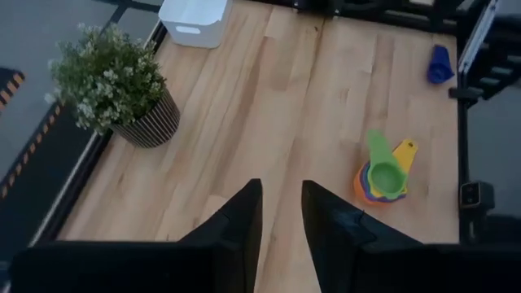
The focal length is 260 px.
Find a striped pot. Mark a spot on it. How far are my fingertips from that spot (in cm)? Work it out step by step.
Where the fingertips would meet: at (286, 195), depth ≈ 11.0 cm
Striped pot: at (151, 131), depth ≈ 50.1 cm
Forward = object depth - fingertip depth = 50.1 - 11.0 = 39.1 cm
Right of the fingertips ≈ -22.2 cm
Down from the fingertips ≈ -5.3 cm
Distance = sqrt(forward^2 + right^2 + down^2) = sqrt(39.1^2 + (-22.2)^2 + (-5.3)^2) = 45.3 cm
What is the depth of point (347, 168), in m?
0.534
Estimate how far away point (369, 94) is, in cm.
59.9
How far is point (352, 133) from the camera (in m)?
0.564
